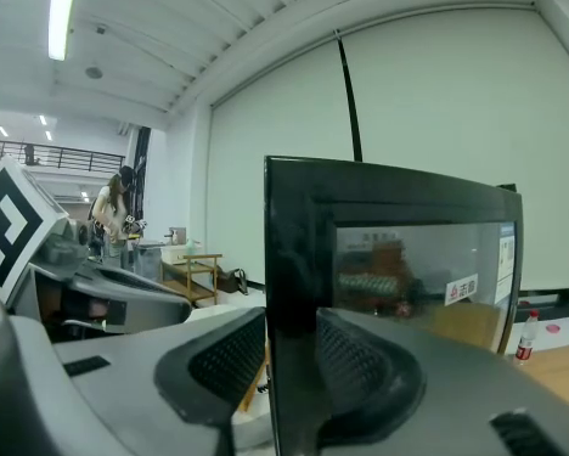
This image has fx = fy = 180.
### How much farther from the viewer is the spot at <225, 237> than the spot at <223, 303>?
1.2 feet

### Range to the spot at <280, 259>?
0.3 feet

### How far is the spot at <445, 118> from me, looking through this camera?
2.3 feet

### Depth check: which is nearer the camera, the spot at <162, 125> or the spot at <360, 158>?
The spot at <360, 158>

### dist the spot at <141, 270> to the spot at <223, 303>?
2.9 feet

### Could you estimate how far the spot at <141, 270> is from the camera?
5.0 feet

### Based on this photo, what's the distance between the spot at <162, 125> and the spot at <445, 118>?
11.3 feet

